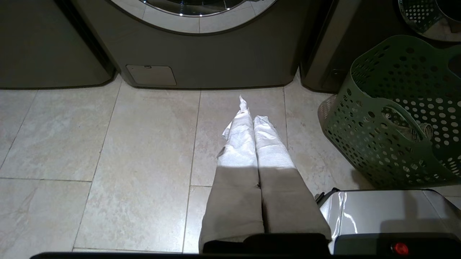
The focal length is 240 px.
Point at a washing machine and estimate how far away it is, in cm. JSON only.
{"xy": [178, 43], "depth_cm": 70.4}
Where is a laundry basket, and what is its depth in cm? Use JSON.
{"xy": [381, 148], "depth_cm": 63.2}
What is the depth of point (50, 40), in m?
0.709
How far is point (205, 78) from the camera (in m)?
0.865
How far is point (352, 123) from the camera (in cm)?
67.2
